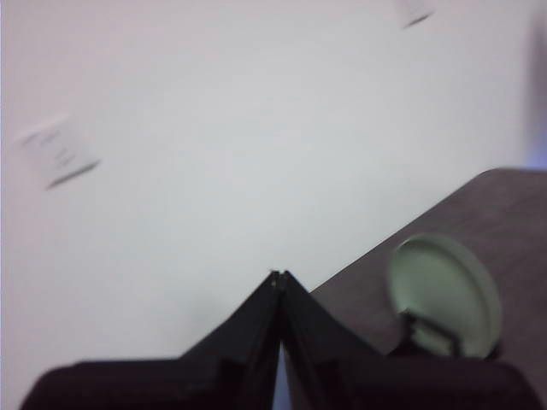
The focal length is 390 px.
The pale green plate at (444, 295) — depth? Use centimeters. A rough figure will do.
From the viewpoint of this photo, the pale green plate at (444, 295) is 60 cm away.
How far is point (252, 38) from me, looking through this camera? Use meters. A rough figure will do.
From the lens, point (252, 38) is about 0.79 m away.
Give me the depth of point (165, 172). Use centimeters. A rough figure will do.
Point (165, 172) appears at a camera distance of 75 cm.
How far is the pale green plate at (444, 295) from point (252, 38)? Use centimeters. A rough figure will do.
The direct distance between the pale green plate at (444, 295) and point (252, 38) works out to 60 cm.
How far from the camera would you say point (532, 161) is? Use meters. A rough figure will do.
The estimated depth of point (532, 161) from the camera is 1.26 m.
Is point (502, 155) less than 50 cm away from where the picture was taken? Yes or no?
No
